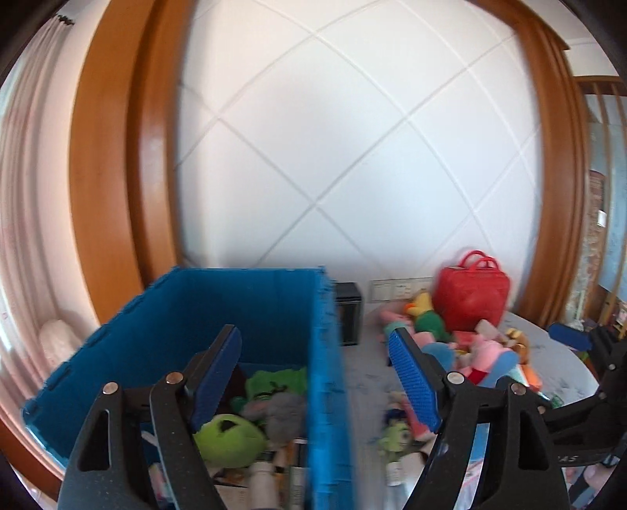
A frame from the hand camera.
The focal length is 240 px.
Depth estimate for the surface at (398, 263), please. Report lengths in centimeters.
79.6
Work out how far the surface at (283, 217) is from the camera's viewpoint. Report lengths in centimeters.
71.1
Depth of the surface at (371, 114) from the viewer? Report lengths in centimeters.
62.1
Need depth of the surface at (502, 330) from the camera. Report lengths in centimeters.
70.3
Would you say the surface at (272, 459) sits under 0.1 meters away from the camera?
No.
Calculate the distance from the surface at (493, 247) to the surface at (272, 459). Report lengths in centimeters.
103.2
